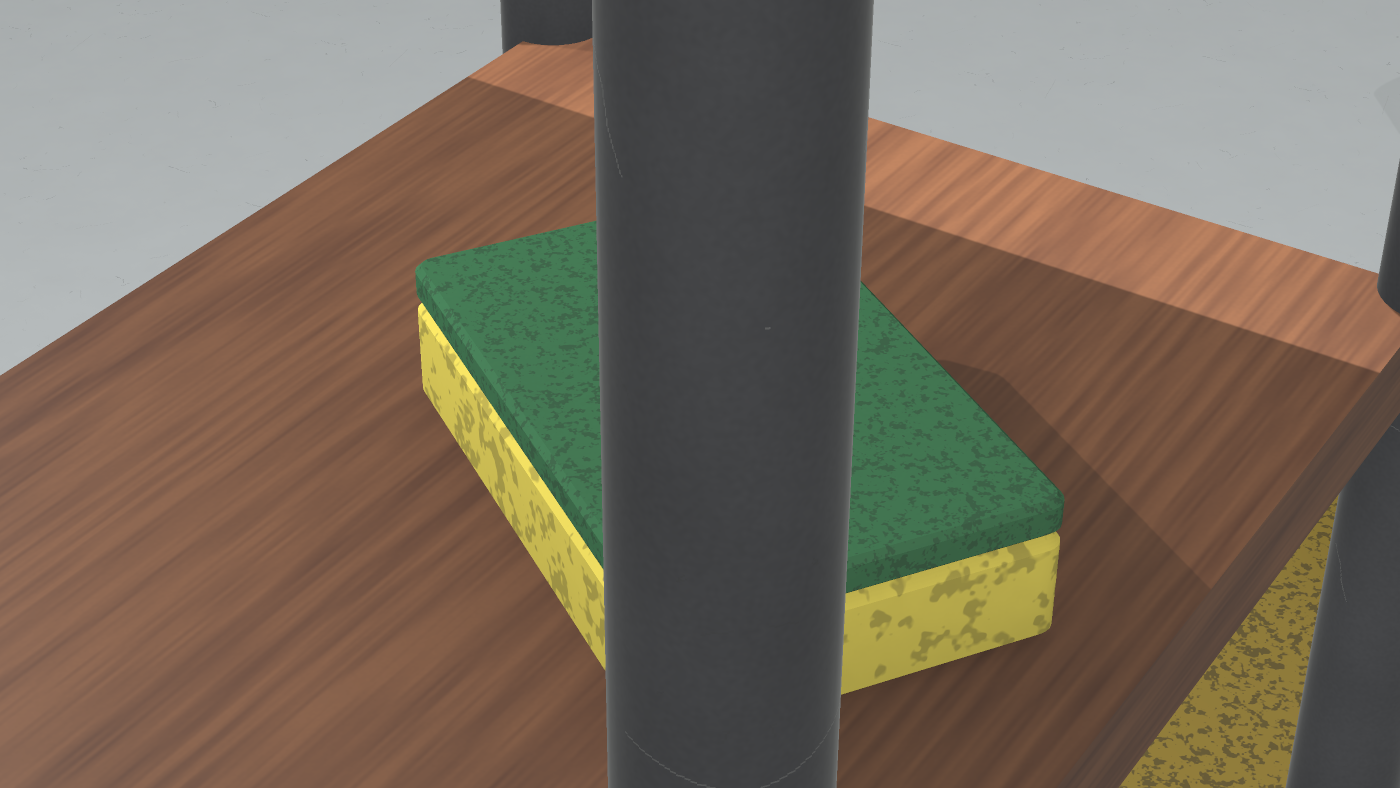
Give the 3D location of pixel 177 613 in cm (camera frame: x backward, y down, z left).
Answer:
(-36.5, 3.1, 7.4)

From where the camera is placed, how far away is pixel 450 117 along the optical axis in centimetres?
48.5

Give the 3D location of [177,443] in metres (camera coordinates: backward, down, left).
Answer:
(-0.398, 0.008, 0.081)

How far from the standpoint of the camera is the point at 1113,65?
2.785 meters

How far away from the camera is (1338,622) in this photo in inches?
18.47

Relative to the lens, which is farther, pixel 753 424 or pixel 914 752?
pixel 914 752

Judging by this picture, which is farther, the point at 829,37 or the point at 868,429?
the point at 868,429

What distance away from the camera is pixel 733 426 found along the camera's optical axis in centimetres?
20.7

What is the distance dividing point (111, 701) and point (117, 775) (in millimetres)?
15

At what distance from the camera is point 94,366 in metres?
0.416

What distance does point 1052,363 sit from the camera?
0.418 metres

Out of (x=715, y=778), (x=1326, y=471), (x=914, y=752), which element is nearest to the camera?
(x=715, y=778)

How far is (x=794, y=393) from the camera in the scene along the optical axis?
0.206m

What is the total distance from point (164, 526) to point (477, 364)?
0.053 meters

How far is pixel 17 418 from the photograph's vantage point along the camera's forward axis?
0.404 metres

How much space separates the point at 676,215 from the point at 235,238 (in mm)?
265

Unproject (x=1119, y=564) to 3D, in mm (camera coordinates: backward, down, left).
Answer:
(-375, 25, -61)

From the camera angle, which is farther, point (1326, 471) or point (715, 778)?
point (1326, 471)

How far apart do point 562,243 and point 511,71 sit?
0.108 meters

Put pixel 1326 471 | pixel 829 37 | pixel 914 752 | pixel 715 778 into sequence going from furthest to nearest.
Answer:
pixel 1326 471, pixel 914 752, pixel 715 778, pixel 829 37

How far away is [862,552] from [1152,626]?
0.168 ft

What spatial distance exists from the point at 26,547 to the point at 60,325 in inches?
80.18

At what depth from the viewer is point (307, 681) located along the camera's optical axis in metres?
0.353
